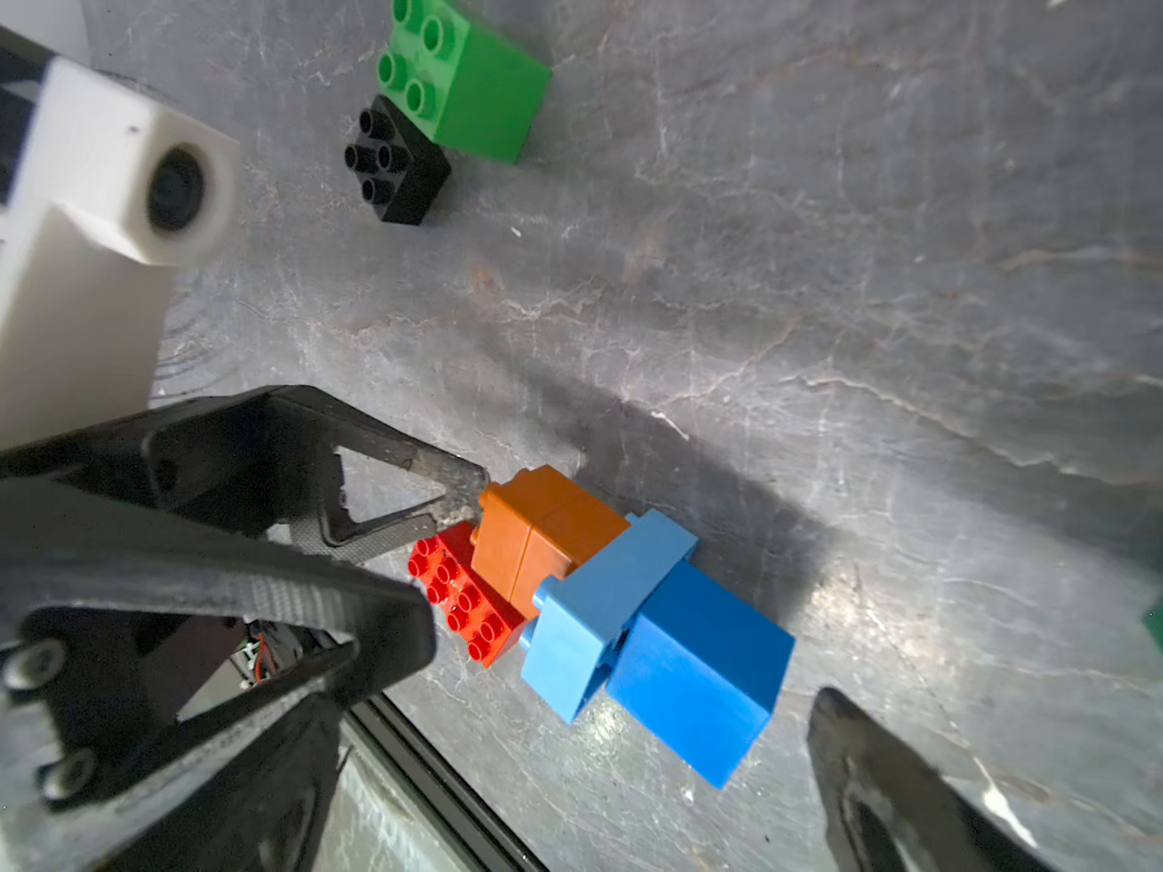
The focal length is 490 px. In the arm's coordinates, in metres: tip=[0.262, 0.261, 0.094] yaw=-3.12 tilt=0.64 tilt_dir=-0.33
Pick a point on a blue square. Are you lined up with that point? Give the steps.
Blue square: pixel (702, 661)
Spot straight below the gripper: (698, 574)
Gap right in the image ≈ 0.010 m
Gap up in the image ≈ -0.010 m
Image right, in the arm's axes = (cos(yaw), sin(yaw)) = (cos(-3.12), sin(-3.12)) = (-1.000, -0.022)
Image up, in the arm's axes = (-sin(yaw), cos(yaw)) = (0.022, -1.000)
Move = gap right × image right + gap up × image up = 0.010 × (-1.000, -0.022) + (-0.010) × (0.022, -1.000) = (-0.010, 0.010) m
New position = tip + move = (0.262, 0.261) + (-0.010, 0.010) = (0.252, 0.271) m
Length of the move = √((-0.010)² + 0.010²) = 0.014 m
Lined up (within 0.02 m)? 0.014 < 0.02, so yes
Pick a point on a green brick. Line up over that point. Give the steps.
Green brick: pixel (465, 83)
Spot straight below the gripper: (698, 574)
Gap right in the image ≈ -0.079 m
Gap up in the image ≈ 0.131 m
Image right, in the arm's axes = (cos(yaw), sin(yaw)) = (cos(-3.12), sin(-3.12)) = (-1.000, -0.022)
Image up, in the arm's axes = (-sin(yaw), cos(yaw)) = (0.022, -1.000)
Move = gap right × image right + gap up × image up = -0.079 × (-1.000, -0.022) + 0.131 × (0.022, -1.000) = (0.082, -0.129) m
New position = tip + move = (0.262, 0.261) + (0.082, -0.129) = (0.344, 0.132) m
Length of the move = √(0.082² + (-0.129)²) = 0.153 m
Lined up before the move (within 0.02 m)? 0.153 ≥ 0.02, so no
